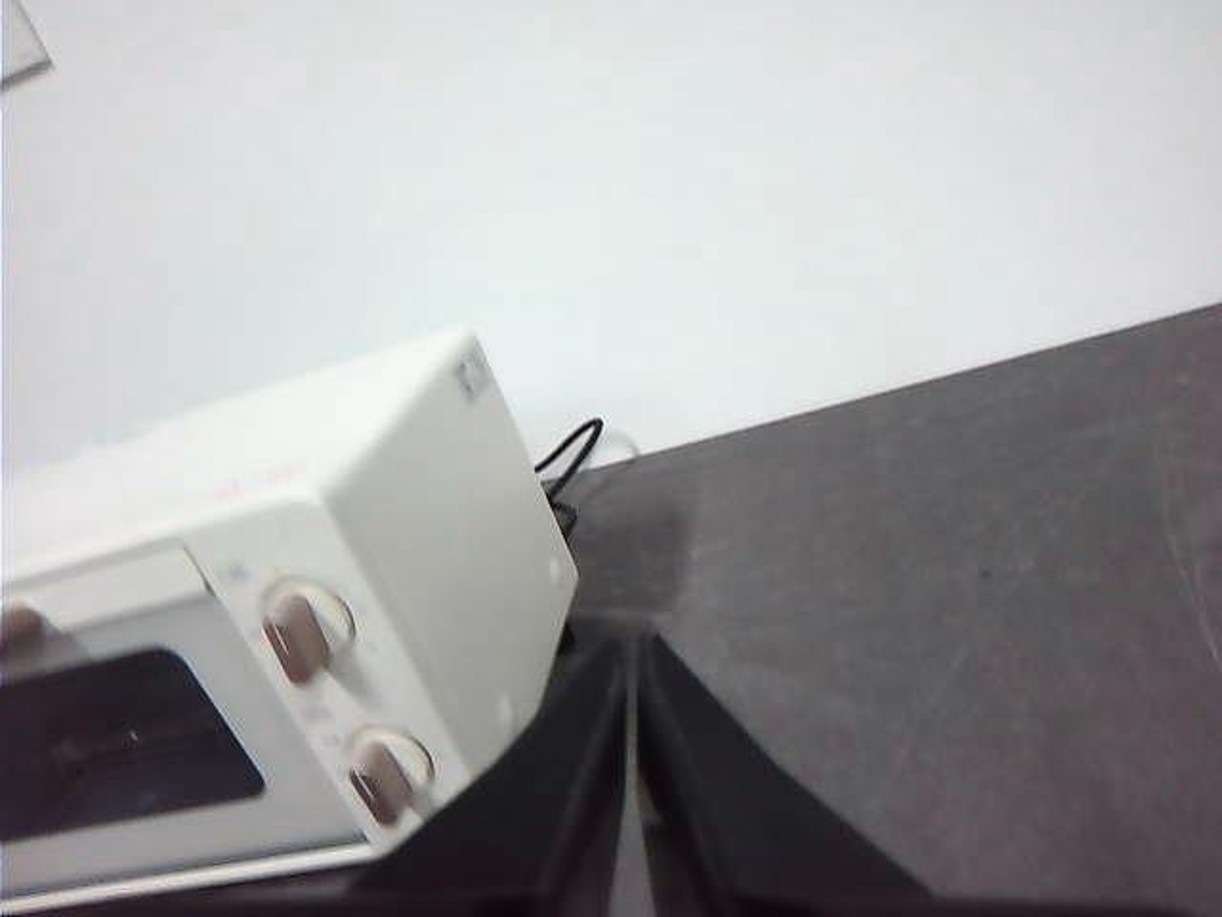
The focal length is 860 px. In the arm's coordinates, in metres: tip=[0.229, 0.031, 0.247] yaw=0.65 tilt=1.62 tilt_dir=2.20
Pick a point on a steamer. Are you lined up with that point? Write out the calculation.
Steamer: at (287, 633)
Spot straight below the gripper: below the image
Offset right in the image: about -0.152 m
Offset up in the image: about 0.178 m
Image right, in the arm's axes = (cos(yaw), sin(yaw)) = (cos(0.65), sin(0.65)) = (0.796, 0.605)
Image up, in the arm's axes = (-sin(yaw), cos(yaw)) = (-0.605, 0.796)
Move = offset right * image right + offset up * image up = -0.152 * (0.796, 0.605) + 0.178 * (-0.605, 0.796) = (-0.229, 0.050) m
New position = tip + move = (0.229, 0.031) + (-0.229, 0.050) = (0.000, 0.081) m
Distance to move = sqrt((-0.229)^2 + 0.050^2) = 0.234 m
Lined up (within 0.02 m)? 0.234 >= 0.02, so no
